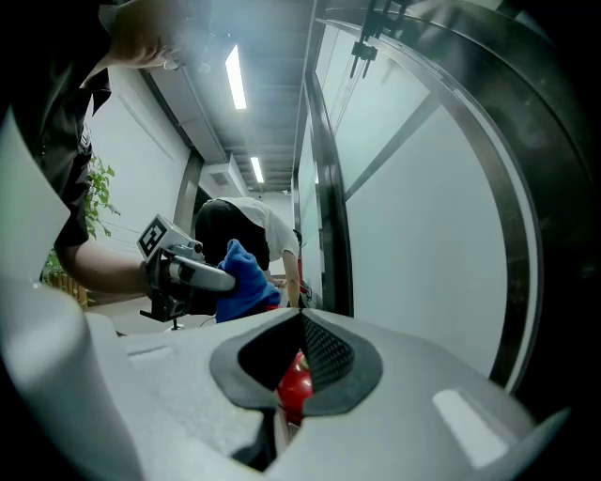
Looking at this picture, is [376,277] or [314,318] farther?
[376,277]

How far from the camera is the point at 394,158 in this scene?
1.090 ft

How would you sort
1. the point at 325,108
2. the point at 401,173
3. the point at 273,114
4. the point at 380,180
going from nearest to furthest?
the point at 401,173, the point at 380,180, the point at 325,108, the point at 273,114

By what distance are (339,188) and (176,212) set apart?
357.2 cm

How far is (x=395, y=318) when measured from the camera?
33.3cm

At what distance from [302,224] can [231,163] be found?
105.38 inches

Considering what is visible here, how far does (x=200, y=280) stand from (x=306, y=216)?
6.364 feet

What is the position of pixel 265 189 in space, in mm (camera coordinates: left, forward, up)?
(1337, 4951, 1805)

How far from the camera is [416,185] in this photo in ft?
0.900

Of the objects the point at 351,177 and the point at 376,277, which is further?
the point at 351,177

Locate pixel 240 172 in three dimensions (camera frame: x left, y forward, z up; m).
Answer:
(1.934, 4.060, 2.102)

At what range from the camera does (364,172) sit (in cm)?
49.8

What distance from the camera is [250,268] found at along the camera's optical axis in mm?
165

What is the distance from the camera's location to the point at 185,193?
262.5 cm

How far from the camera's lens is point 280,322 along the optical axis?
86 millimetres

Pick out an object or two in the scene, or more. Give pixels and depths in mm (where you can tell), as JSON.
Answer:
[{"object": "cloth", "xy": [246, 281], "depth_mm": 165}, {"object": "extinguisher", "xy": [295, 384]}]

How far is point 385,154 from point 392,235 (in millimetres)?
255

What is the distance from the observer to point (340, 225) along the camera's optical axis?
720 millimetres
